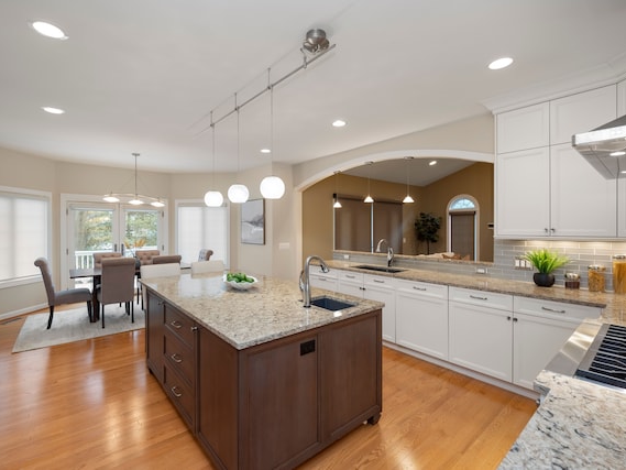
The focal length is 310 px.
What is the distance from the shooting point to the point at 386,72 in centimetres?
243

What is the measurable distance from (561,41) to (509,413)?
2674mm

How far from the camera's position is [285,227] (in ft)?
19.0

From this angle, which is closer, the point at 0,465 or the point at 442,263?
the point at 0,465

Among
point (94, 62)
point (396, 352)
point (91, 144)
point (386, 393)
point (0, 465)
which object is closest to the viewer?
point (0, 465)

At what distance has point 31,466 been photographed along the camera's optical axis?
6.04 ft

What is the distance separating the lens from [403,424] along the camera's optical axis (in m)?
2.34

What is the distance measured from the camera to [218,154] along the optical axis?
5.13 meters

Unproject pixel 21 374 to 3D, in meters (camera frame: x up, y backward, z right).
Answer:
(-1.36, -2.92, -2.85)

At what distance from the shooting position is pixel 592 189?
2615 millimetres

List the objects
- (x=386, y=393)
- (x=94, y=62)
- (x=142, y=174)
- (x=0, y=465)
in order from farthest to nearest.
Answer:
(x=142, y=174), (x=386, y=393), (x=94, y=62), (x=0, y=465)

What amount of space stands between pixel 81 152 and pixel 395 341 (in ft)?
18.0

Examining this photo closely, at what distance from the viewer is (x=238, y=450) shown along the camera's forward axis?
158cm

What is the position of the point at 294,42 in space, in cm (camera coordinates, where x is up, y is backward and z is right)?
(125, -204, -13)

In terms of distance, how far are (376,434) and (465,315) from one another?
1.46 m

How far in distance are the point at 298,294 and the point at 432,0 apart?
6.92 ft

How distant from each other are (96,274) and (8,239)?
1.74m

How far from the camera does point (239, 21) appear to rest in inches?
71.8

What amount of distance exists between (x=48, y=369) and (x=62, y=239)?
3432 mm

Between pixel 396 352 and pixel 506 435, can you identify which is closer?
pixel 506 435

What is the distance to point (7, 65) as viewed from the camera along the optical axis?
7.36ft

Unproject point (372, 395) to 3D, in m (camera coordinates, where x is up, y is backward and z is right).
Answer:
(-1.16, -2.29, 0.42)
